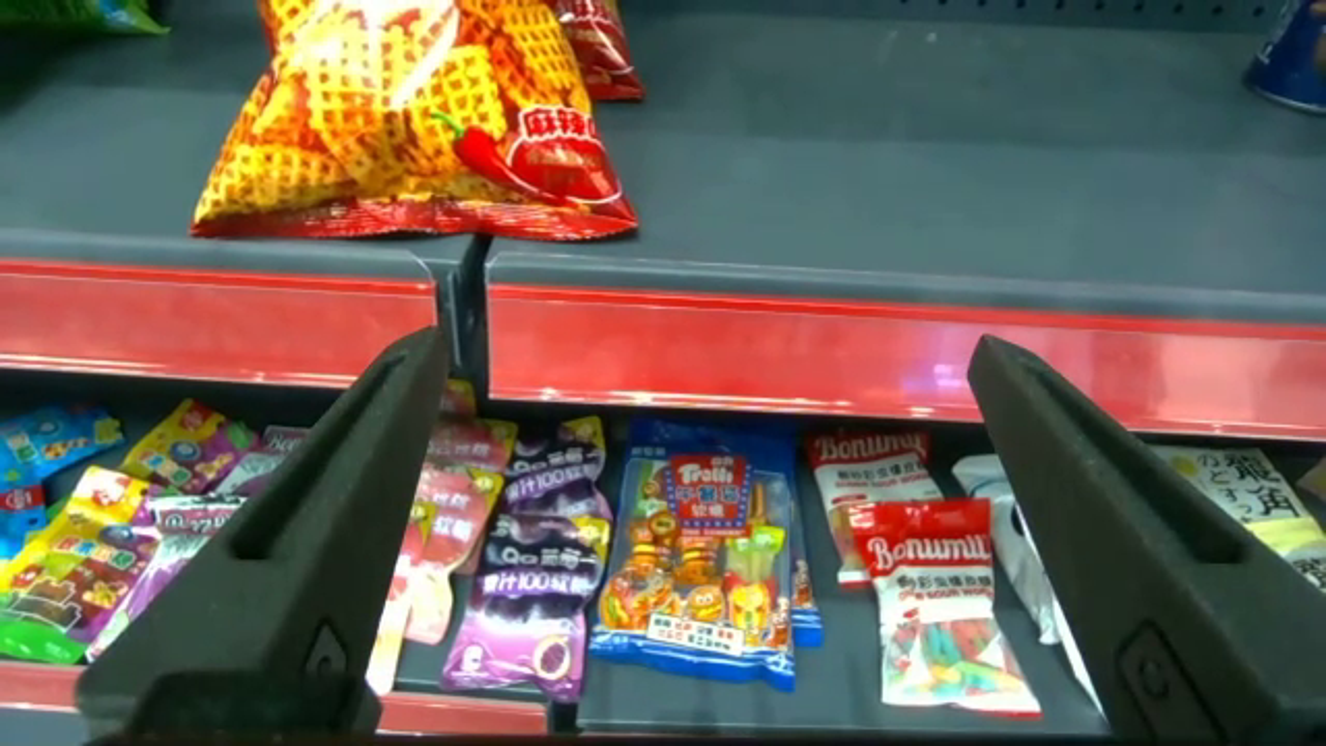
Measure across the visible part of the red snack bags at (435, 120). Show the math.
Physical span ≈ 10.6 cm
Opposite edges: (235, 120), (593, 120)
Span in the image = 593 - 235 = 358 px
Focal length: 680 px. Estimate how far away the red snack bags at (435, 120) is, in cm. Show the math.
Distance from the camera = focal length * physical span / span in the image = 680 * 10.6 / 358 = 20.1 cm
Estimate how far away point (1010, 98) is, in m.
0.309
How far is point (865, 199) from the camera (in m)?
0.241
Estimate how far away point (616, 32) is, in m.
0.294
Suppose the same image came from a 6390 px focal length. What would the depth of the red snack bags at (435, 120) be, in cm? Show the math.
Distance from the camera = focal length * physical span / span in the image = 6390 * 10.6 / 358 = 189.2 cm
